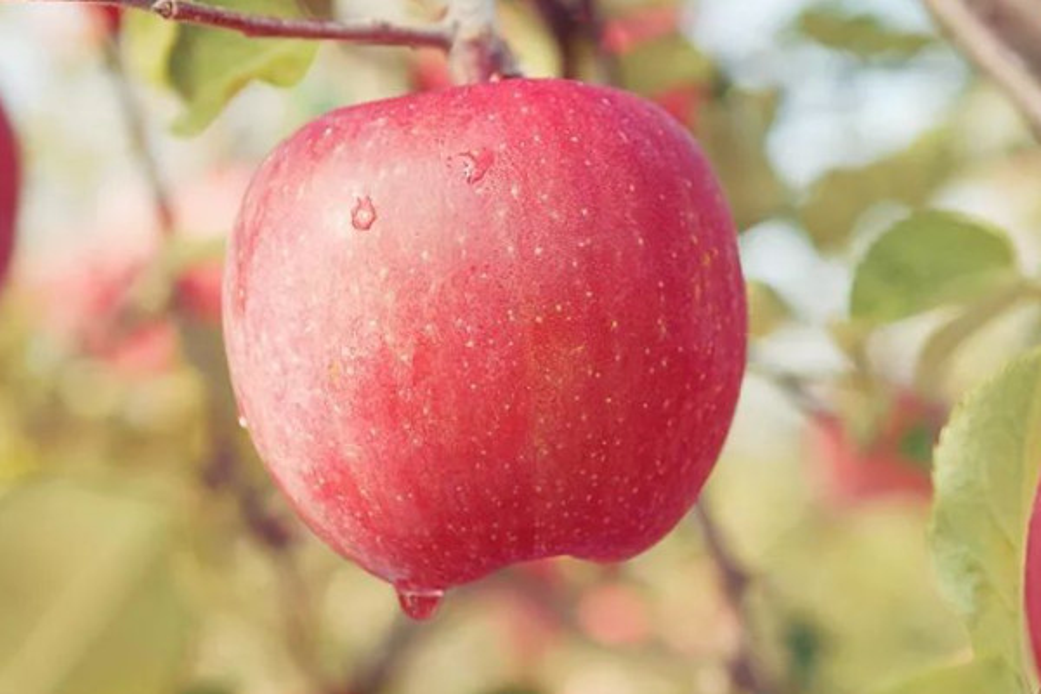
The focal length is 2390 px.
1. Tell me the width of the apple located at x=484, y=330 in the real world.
Somewhere near 8.6 cm.
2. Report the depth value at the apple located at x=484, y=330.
Approximately 42.3 cm.
